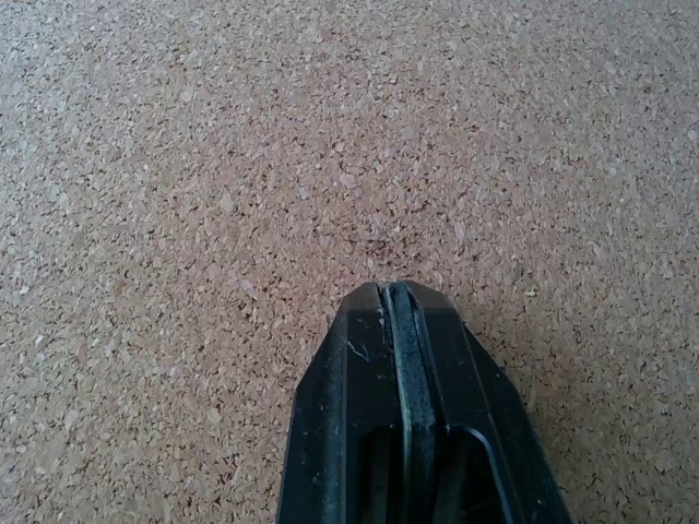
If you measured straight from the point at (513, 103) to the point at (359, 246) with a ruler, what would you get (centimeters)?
6.4 cm
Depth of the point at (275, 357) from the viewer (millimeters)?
102 mm
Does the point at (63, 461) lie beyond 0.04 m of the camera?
Yes
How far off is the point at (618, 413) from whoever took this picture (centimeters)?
9.7 cm
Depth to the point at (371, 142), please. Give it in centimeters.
12.1 cm
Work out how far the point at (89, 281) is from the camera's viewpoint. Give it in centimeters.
10.9 cm
